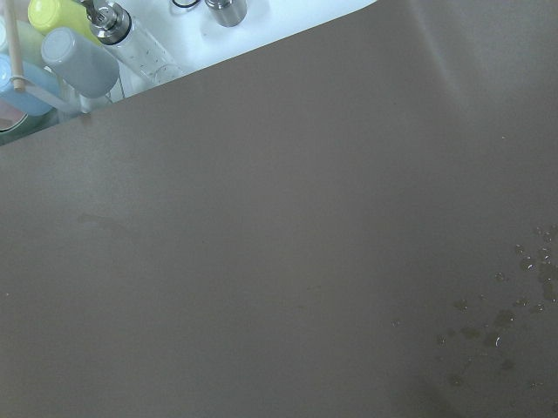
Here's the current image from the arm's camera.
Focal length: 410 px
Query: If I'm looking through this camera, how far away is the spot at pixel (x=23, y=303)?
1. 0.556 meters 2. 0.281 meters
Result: 1
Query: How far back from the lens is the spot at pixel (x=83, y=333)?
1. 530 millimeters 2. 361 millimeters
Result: 1
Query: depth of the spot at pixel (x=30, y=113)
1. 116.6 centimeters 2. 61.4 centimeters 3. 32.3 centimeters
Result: 2
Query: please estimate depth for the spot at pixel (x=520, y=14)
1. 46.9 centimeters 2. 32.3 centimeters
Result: 1
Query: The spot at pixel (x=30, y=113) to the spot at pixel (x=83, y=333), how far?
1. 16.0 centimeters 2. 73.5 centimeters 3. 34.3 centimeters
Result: 3
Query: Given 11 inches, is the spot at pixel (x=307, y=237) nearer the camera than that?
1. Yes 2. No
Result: 2
